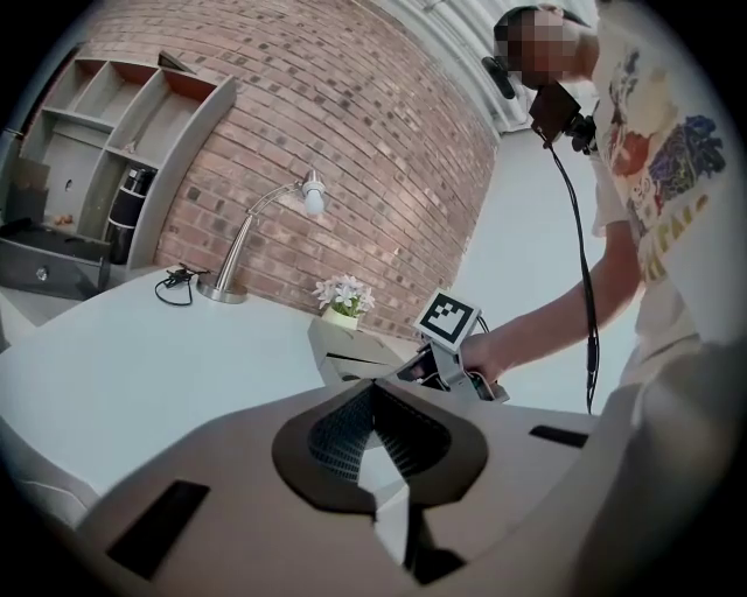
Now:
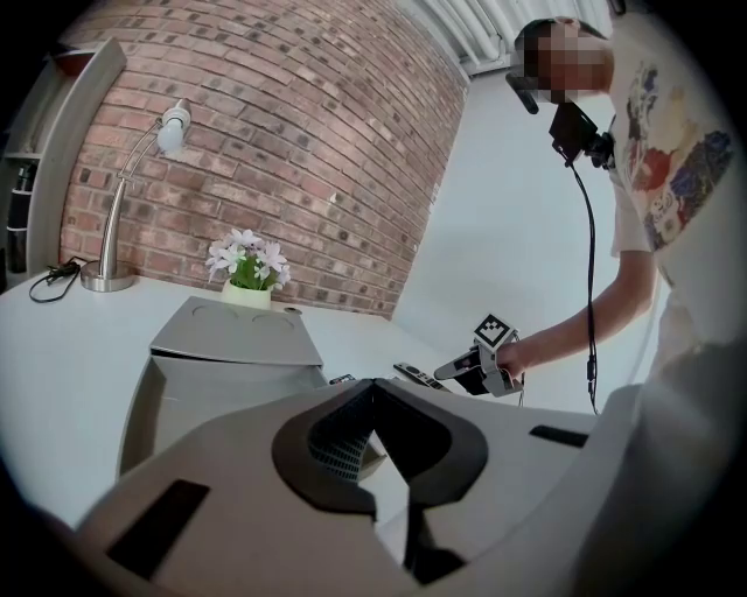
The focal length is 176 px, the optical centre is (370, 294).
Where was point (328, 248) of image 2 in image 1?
[388, 288]
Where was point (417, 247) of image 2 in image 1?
[449, 289]
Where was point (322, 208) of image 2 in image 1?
[388, 258]
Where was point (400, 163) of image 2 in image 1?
[443, 223]
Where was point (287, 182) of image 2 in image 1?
[368, 238]
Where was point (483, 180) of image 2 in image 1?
[506, 237]
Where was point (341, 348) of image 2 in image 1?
hidden
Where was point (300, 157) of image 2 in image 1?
[378, 220]
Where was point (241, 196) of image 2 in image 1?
[336, 245]
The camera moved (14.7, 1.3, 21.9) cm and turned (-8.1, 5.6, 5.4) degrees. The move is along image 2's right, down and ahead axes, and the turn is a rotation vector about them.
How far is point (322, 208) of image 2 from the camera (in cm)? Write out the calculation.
In image 1: (388, 258)
Lens distortion: too large to triangulate
Estimated depth ≈ 55.3 cm
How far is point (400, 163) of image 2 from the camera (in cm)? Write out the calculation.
In image 1: (443, 223)
Lens distortion: too large to triangulate
Estimated depth ≈ 67.0 cm
